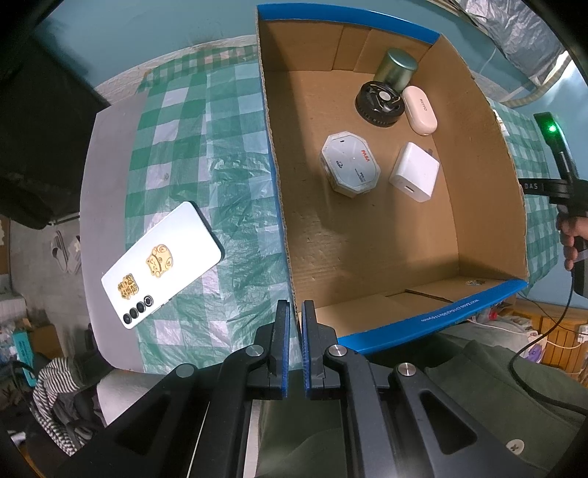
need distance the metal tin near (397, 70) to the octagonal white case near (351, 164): 0.144m.
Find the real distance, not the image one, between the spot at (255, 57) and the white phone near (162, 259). 0.281m.
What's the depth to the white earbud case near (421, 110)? 0.208m.
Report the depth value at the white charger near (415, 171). 0.203m.
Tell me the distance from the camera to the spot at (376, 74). 0.215m.
